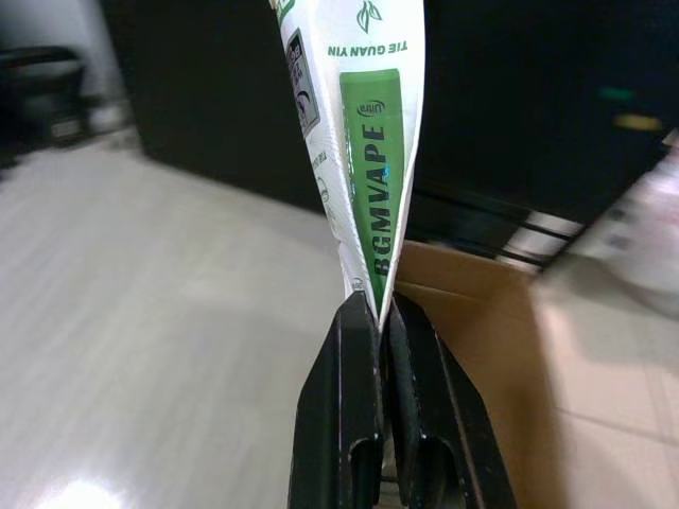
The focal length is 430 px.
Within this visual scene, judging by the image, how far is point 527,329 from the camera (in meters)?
0.494

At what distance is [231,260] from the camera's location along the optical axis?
3.096 ft

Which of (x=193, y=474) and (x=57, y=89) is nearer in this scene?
(x=193, y=474)

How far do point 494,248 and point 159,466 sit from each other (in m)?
0.752

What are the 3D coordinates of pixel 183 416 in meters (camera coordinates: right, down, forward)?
(-0.276, 0.293, 0.754)

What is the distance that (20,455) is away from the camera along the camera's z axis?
68.7 cm

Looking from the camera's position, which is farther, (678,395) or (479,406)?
(678,395)

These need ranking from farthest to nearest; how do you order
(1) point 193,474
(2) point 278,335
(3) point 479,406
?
(2) point 278,335, (1) point 193,474, (3) point 479,406

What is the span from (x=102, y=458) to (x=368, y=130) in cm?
79.7

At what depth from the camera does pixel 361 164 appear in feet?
0.371

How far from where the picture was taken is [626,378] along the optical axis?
890 mm

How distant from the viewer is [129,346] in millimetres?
819

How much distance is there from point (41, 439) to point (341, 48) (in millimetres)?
851

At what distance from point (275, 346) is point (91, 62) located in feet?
2.498

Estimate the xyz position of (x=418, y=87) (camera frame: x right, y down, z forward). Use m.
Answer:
(0.021, -0.043, 0.113)

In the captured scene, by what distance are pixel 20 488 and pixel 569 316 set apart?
107.2cm

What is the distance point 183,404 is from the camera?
2.514 ft

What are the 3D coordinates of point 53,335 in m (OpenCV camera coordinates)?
(-0.547, 0.164, 0.818)

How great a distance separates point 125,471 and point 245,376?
9.34 inches

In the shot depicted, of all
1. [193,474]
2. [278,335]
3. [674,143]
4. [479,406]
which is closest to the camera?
[479,406]

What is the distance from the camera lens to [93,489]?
0.672 m

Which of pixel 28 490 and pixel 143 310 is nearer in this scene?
pixel 28 490

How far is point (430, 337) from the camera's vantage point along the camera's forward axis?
0.082 metres
